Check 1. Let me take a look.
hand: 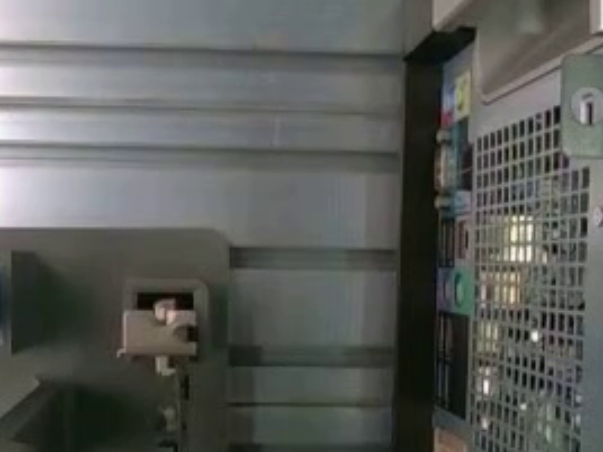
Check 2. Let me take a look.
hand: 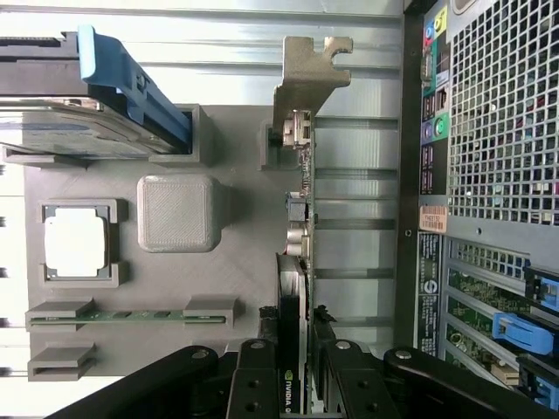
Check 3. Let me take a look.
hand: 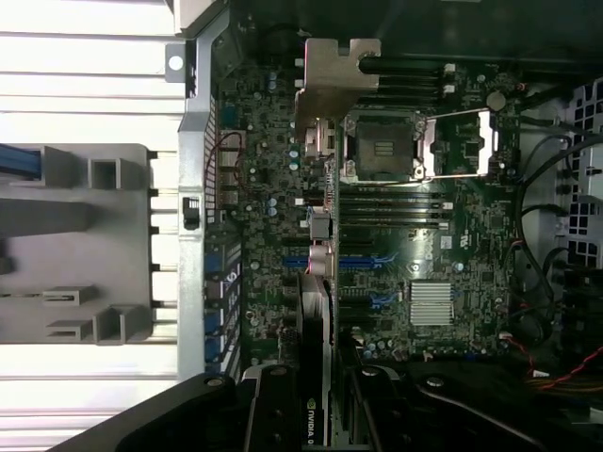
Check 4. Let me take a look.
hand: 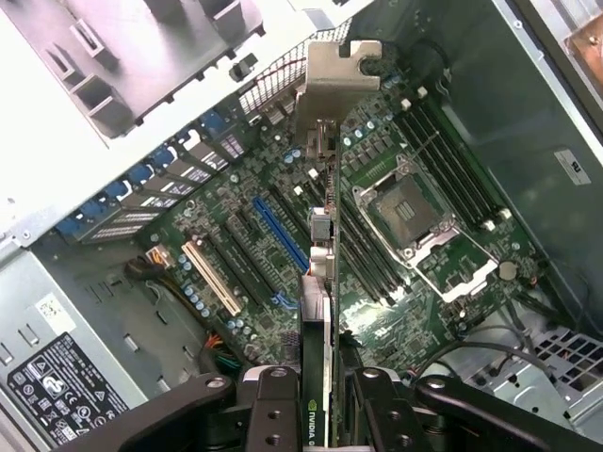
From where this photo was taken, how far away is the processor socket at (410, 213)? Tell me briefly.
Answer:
Somewhere near 38 centimetres.
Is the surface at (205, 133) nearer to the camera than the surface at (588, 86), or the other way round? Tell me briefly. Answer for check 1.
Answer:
the surface at (588, 86)
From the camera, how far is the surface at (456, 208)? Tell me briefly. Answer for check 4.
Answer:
Approximately 38 centimetres.
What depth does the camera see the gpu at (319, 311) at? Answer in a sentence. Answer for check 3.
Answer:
I'd say 14 centimetres.
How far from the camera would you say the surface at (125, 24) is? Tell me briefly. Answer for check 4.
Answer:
38 centimetres or so.
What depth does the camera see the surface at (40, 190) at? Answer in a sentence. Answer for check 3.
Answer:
It's 38 centimetres away.
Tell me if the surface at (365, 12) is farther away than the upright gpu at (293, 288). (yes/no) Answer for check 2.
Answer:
yes
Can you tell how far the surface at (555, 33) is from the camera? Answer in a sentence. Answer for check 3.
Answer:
I'd say 32 centimetres.
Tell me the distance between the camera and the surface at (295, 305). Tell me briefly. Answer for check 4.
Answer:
About 38 centimetres.
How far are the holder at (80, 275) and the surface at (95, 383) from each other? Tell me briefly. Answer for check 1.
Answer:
4 centimetres or so.
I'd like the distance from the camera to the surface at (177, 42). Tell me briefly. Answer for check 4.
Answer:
Roughly 38 centimetres from the viewpoint.
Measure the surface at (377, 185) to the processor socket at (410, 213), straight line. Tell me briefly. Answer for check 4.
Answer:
About 4 centimetres.
